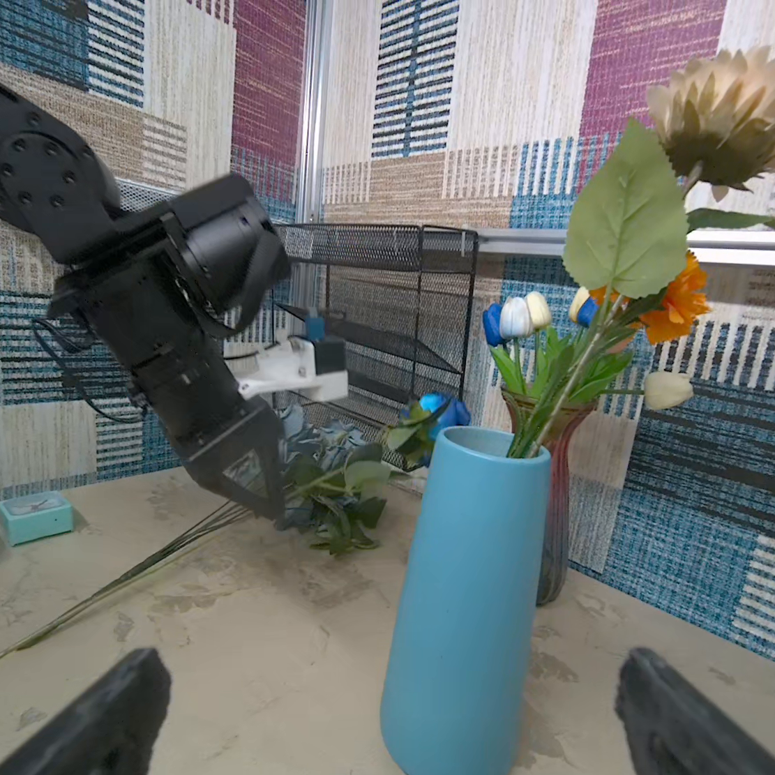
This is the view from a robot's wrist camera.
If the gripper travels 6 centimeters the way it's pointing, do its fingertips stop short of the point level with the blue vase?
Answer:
Yes
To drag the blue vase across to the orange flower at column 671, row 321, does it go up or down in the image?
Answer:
Up
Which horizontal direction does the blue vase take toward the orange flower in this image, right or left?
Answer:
Right
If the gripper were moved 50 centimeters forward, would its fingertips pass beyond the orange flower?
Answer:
Yes
